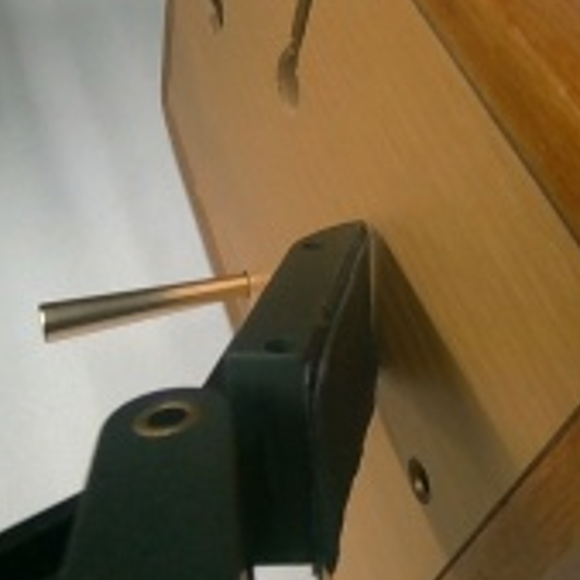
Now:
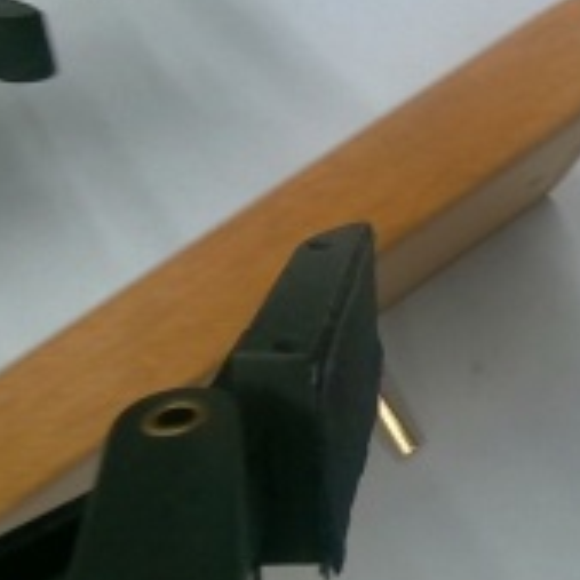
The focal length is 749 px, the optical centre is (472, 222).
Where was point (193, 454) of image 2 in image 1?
on the gripper
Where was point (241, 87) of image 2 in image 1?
out of view
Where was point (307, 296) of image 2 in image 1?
on the gripper
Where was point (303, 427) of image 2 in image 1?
on the gripper
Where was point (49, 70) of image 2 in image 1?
moved
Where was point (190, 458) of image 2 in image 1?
on the gripper
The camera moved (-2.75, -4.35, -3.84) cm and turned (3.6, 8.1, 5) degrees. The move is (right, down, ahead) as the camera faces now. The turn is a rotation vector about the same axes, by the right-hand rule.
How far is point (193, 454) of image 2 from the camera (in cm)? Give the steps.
Same point in image 1: it moves with the camera, so can't triangulate
Depth by eye ~ 6.0 cm
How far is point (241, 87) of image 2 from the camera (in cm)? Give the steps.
Same point in image 1: out of view, so can't triangulate
Depth by eye ~ 31.0 cm
